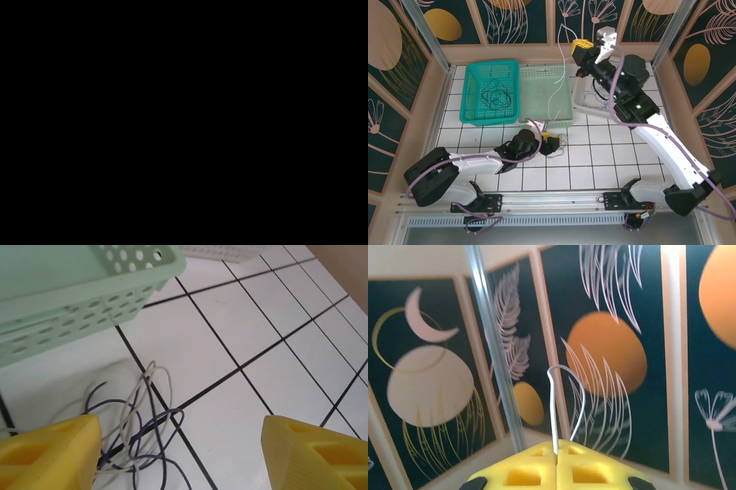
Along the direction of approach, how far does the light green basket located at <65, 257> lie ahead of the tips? 18.0 cm
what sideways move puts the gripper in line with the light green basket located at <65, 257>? left: 10.7 cm
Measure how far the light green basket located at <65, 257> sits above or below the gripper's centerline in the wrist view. up: 2.6 cm
